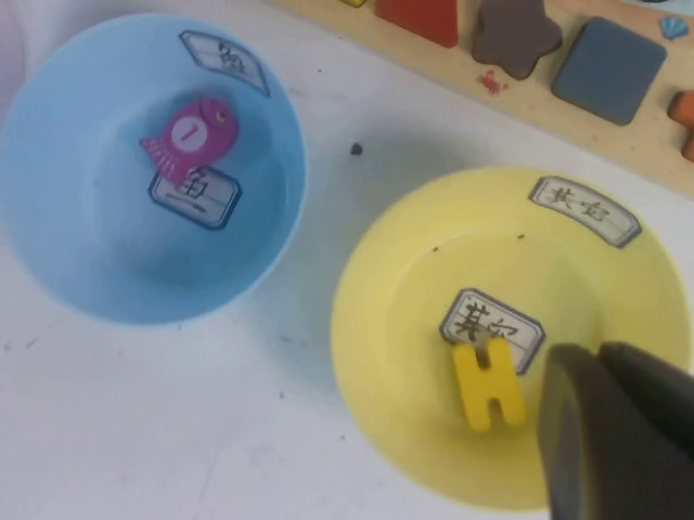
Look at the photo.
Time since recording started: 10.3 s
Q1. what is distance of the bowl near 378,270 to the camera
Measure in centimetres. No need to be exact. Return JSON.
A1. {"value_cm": 25}

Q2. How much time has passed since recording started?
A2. 10.3 seconds

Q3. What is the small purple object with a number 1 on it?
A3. A toy fish

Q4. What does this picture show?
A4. A blue bowl and a yellow bowl with handwritten labels sit on a white surface, each holding a small toy, beside a wooden board with coloured shapes.

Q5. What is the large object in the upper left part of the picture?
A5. It is a light blue bowl.

